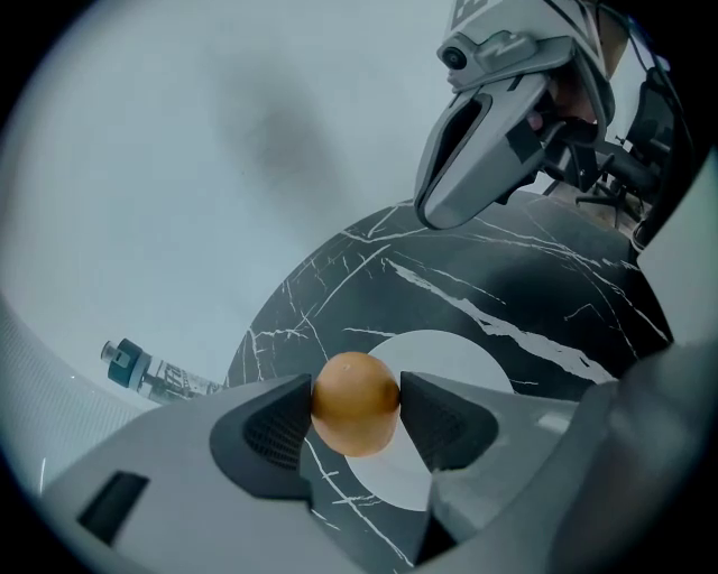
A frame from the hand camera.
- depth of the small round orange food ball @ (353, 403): 8 cm
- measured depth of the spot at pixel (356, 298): 25 cm
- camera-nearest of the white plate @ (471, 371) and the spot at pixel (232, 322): The white plate @ (471, 371)
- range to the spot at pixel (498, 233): 18 cm
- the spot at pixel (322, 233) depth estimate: 49 cm
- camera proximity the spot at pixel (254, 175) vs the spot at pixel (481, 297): The spot at pixel (481, 297)
